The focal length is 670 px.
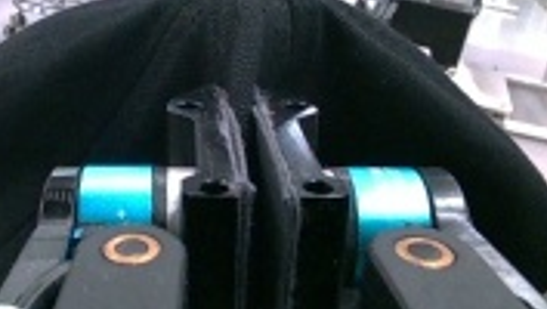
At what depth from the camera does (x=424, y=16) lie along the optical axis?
10.035 ft

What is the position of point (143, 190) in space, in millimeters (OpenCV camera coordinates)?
(-17, 5, 86)

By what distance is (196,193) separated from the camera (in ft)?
0.270

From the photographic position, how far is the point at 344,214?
0.085 meters

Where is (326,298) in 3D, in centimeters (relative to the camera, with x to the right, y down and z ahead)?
(0.6, 1.8, 8.9)

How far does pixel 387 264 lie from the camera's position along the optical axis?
0.074 meters

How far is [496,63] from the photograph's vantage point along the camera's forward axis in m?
4.041

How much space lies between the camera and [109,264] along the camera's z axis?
2.69 inches

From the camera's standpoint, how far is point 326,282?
0.288 feet

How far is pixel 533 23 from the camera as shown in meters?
4.171
